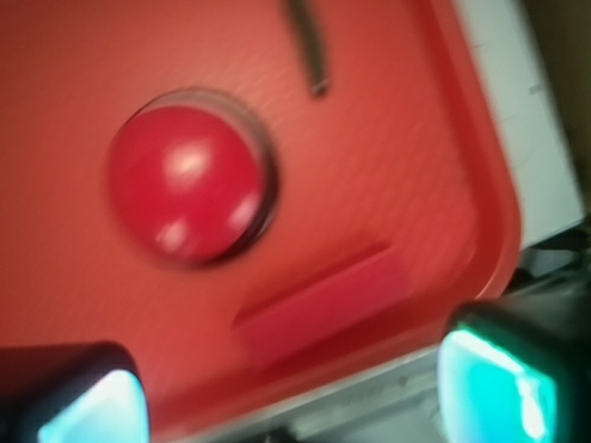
Q: Where along the depth axis is the point at <269, 65>, counting from the camera? Use inches. Round it.
A: From where the picture was taken, the point at <269, 65> is about 8 in away.
Q: Depth reading at the point at <320, 180>? Use inches. Round it.
A: From the lens, the point at <320, 180> is about 8 in away.
Q: how far is it the point at <527, 116> to the point at <320, 180>
Use inches. Round it.
A: A straight line from the point at <527, 116> to the point at <320, 180> would be 5 in long.
Q: Using depth, how far is the point at <519, 31> from the point at <196, 349>? Use inches. Round it.
A: The actual distance between the point at <519, 31> and the point at <196, 349> is close to 10 in.
Q: Can you tell how far the point at <94, 81> is from the camera? Use inches. Round it.
A: The point at <94, 81> sits 8 in from the camera.
Q: Find the depth of the point at <527, 116>. Use inches. Round it.
A: The point at <527, 116> is at a depth of 8 in.
Q: Estimate the camera's range to the point at <196, 349>. Use inches. Round it.
A: The distance from the camera to the point at <196, 349> is 8 in.
